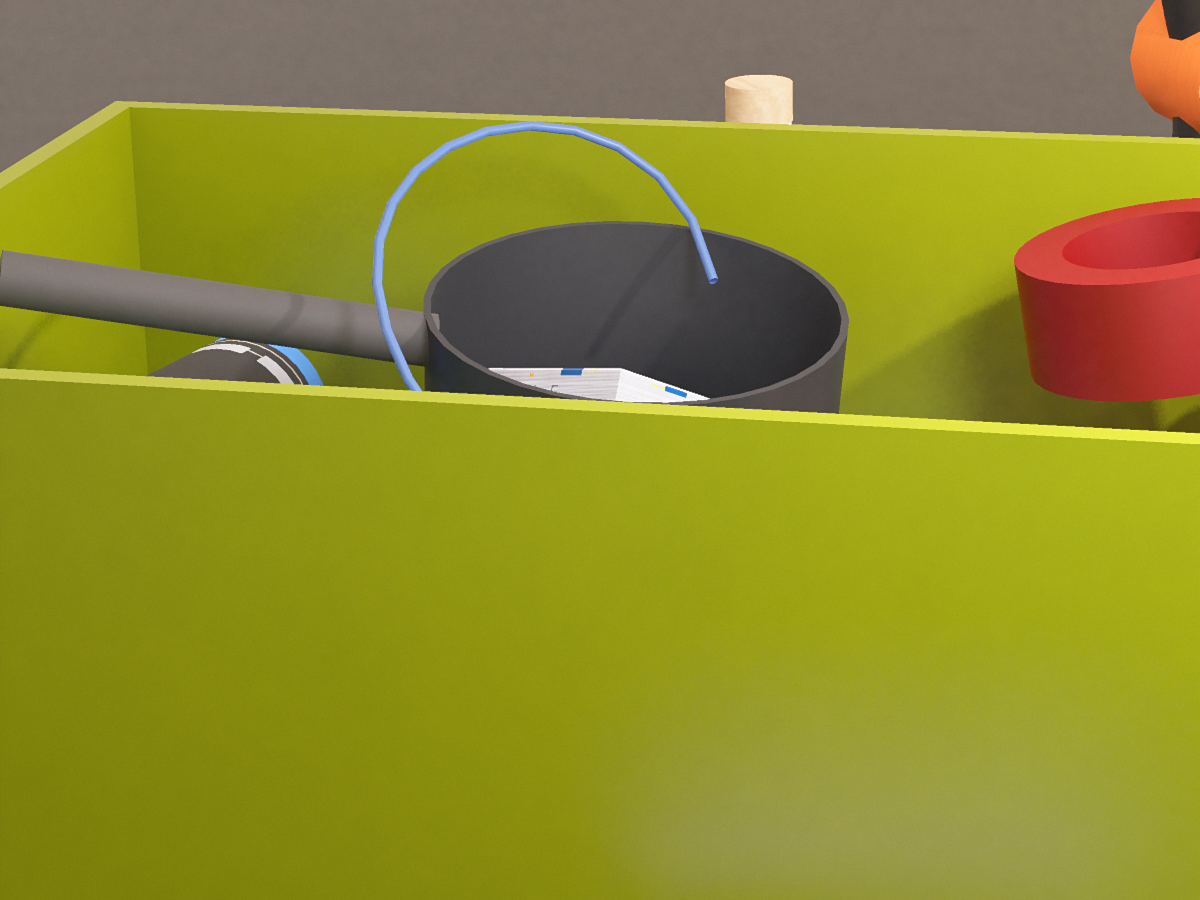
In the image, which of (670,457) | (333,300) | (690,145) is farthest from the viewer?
(690,145)

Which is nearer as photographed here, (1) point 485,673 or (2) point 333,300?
(1) point 485,673

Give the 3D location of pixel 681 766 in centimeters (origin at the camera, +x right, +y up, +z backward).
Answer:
(2.8, -10.8, -119.0)

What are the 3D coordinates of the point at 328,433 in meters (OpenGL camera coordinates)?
(-0.092, 0.006, -1.182)

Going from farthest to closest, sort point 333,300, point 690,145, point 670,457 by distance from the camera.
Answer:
1. point 690,145
2. point 333,300
3. point 670,457

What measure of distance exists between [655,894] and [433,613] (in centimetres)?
12.4

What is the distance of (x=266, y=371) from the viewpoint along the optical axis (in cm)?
149.0

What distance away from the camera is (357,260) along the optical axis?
1.584 meters

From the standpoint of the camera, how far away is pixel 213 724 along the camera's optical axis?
48.41 inches

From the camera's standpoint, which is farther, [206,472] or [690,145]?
[690,145]

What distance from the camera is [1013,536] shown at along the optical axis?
3.721ft

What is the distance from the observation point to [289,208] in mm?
1584

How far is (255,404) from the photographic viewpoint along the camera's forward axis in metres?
1.185

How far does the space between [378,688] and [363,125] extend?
1.382 ft

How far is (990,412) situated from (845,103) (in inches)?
39.30

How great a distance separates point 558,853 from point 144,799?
0.152 m

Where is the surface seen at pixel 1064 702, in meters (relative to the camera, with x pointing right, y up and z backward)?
(0.152, -0.083, -1.149)

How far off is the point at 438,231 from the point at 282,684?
15.64 inches

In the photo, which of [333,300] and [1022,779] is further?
[333,300]

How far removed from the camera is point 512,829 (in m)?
1.214

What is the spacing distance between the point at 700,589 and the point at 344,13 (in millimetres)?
1742

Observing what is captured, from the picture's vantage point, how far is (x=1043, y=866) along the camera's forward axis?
3.837 feet

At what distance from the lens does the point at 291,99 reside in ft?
8.399
